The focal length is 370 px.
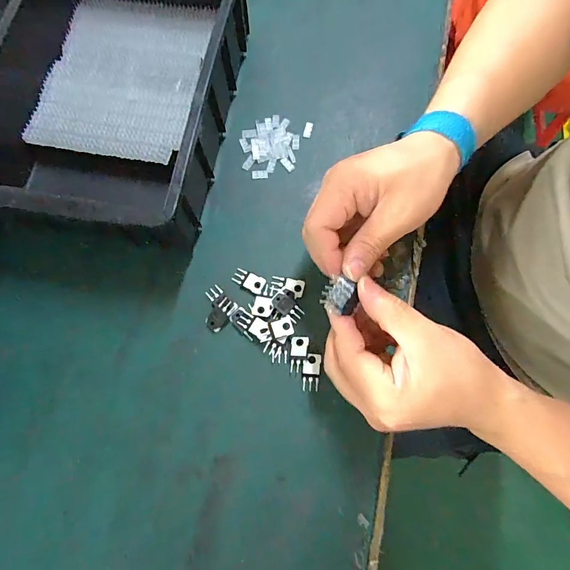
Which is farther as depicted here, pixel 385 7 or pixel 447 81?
pixel 385 7

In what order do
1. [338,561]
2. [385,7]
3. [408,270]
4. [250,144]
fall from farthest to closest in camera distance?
[385,7] > [250,144] > [408,270] > [338,561]

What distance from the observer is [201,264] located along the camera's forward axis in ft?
1.137

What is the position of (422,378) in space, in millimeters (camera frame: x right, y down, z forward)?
(85, 58, 228)

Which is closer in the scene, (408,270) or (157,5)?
(408,270)

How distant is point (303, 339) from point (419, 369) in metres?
0.113

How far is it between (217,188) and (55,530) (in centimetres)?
32.9

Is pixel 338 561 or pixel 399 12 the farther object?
pixel 399 12

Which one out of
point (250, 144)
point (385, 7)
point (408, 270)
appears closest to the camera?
point (408, 270)

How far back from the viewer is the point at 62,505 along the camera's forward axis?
1.021 ft

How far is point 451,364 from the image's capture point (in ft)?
0.775

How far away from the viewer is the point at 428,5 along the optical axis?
3.175ft

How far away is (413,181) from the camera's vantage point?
0.247 meters

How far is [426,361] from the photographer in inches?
9.12

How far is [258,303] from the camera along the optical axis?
1.072ft

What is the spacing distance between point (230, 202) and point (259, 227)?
1.56 inches

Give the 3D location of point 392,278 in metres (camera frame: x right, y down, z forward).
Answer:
(0.098, -0.006, 0.336)

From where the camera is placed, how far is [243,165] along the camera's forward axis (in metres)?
0.373

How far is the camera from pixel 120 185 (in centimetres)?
36.8

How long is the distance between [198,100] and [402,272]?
229 mm

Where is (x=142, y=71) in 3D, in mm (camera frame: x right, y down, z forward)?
(-146, -218, 374)

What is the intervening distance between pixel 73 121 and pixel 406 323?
1.175ft

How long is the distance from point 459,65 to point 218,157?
230 mm
